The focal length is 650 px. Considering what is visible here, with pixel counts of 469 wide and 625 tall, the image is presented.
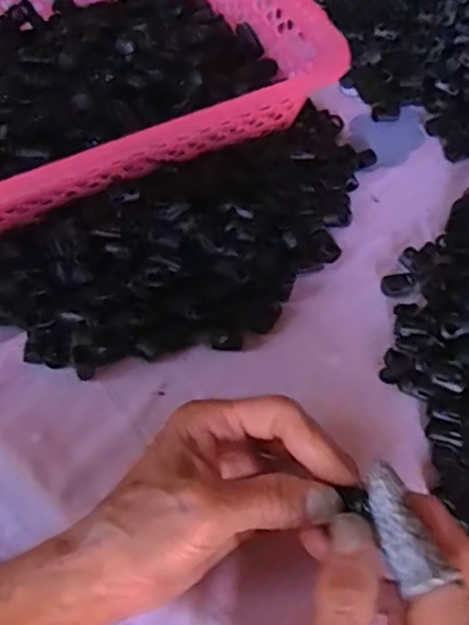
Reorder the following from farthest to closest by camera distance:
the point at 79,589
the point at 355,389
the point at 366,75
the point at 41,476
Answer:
the point at 366,75 → the point at 355,389 → the point at 41,476 → the point at 79,589

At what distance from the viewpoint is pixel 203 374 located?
1.213 ft

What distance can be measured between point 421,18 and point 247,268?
267mm

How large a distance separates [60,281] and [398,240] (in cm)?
21.7

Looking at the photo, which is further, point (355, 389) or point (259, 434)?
point (355, 389)

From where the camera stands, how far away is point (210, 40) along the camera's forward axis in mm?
447

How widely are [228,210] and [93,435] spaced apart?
0.502 feet

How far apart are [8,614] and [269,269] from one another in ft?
0.727

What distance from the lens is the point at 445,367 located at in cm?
36.8

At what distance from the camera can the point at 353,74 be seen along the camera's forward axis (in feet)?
1.632

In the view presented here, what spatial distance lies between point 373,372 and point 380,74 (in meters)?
0.248

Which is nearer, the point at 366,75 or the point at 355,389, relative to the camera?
the point at 355,389

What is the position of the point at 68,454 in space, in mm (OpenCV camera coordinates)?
(-86, 72, 340)

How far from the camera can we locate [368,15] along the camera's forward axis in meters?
0.512

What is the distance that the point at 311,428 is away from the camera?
0.294m

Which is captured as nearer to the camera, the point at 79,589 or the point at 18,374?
the point at 79,589

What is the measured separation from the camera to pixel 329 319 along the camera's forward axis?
0.391 metres

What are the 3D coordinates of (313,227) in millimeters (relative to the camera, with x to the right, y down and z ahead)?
(51, -55, 416)

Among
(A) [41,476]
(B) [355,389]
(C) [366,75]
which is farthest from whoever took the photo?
(C) [366,75]

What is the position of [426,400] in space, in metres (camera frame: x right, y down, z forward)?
(0.106, 0.048, 0.364)

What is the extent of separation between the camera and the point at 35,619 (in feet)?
0.926

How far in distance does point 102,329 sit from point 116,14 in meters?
0.239

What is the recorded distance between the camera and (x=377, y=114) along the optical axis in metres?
0.482
